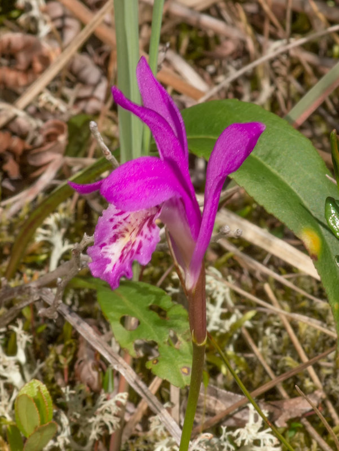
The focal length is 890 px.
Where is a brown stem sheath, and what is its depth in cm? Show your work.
Position in the image: (198, 310)
Edges: (197, 344), (202, 265)
Apparent span = √((202 − 197)² + (344 − 265)²) = 79 px
Real span ≈ 1.4 cm
Distance from the camera = focal length × real span / apparent span = 890 × 1.4 / 79 = 15.8 cm
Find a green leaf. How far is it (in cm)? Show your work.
Position in the image: (149, 326)
Edges: (97, 279), (190, 375)
Apparent span = √((190 − 97)² + (375 − 279)²) = 134 px
Real span ≈ 3.1 cm
Distance from the camera = focal length × real span / apparent span = 890 × 3.1 / 134 = 20.6 cm
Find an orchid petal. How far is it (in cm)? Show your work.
Position in the image: (216, 178)
Edges: (188, 287), (242, 123)
Apparent span = √((242 − 188)² + (287 − 123)²) = 173 px
Real span ≈ 2.9 cm
Distance from the camera = focal length × real span / apparent span = 890 × 2.9 / 173 = 14.9 cm
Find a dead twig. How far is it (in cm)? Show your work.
Position in the image: (115, 362)
Edges: (44, 288), (180, 436)
Apparent span = √((180 − 44)² + (436 − 288)²) = 201 px
Real span ≈ 4.7 cm
Distance from the camera = focal length × real span / apparent span = 890 × 4.7 / 201 = 20.8 cm
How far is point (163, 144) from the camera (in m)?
0.155
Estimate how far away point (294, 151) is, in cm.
19.8
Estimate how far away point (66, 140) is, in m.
0.303
